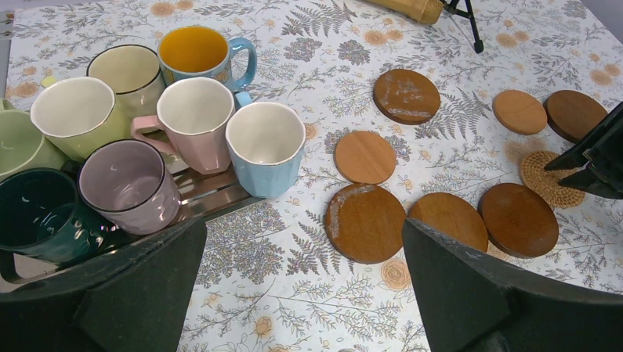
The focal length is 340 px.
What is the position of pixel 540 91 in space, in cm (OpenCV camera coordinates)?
(40.6, -15.1, 60.0)

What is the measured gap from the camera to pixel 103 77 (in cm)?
43.5

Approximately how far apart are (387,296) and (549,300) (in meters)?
0.37

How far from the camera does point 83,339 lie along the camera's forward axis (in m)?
0.07

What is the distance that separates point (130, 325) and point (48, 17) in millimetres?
698

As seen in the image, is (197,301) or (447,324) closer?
(447,324)

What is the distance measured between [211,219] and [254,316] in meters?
0.13

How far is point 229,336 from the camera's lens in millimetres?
369

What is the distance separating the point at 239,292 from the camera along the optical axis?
392 mm

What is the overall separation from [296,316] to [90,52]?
1.713 feet

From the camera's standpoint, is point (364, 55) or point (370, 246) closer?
point (370, 246)

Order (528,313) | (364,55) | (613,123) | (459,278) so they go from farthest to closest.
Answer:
(364,55)
(613,123)
(459,278)
(528,313)

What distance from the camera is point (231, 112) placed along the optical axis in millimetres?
372

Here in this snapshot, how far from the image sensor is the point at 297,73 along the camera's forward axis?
56.2 cm

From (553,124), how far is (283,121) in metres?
0.47

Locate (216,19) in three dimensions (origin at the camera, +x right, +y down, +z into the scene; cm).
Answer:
(-17.0, -28.1, 60.5)

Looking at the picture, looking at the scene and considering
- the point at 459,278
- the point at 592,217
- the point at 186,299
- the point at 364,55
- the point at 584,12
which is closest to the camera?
the point at 459,278

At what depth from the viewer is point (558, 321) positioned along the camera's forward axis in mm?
58

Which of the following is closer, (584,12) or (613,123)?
(613,123)

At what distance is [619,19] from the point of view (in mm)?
702

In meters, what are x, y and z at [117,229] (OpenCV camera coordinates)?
(-0.239, 0.066, 0.407)

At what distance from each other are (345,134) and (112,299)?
17.74 inches

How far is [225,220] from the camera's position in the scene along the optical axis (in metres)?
0.43
